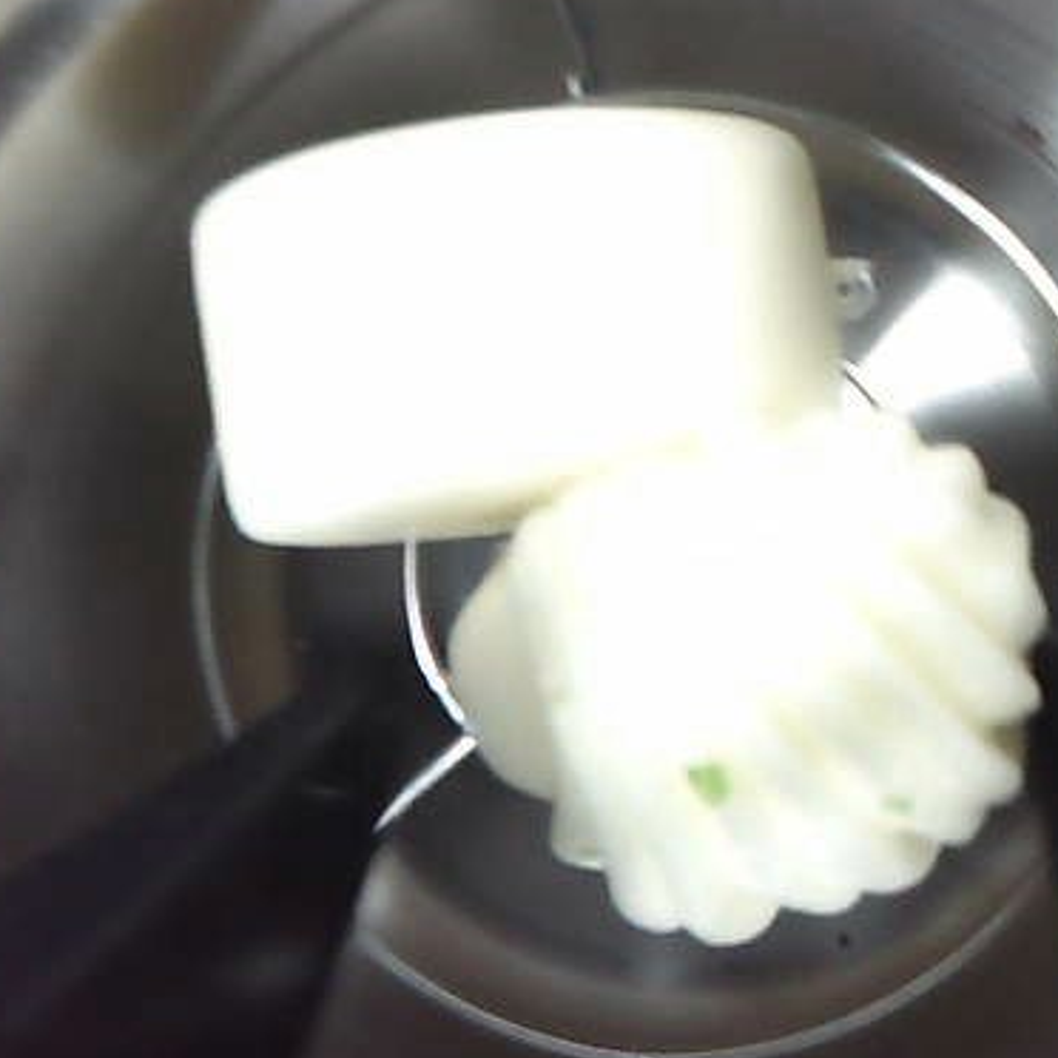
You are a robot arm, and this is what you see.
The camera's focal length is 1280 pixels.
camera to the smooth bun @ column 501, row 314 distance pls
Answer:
10.5cm
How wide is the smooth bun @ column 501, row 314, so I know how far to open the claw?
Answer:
3.2cm
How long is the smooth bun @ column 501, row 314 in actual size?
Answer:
5.5cm
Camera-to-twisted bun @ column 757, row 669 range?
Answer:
9.7cm
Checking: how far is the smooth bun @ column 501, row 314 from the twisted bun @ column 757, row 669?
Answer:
3.5cm
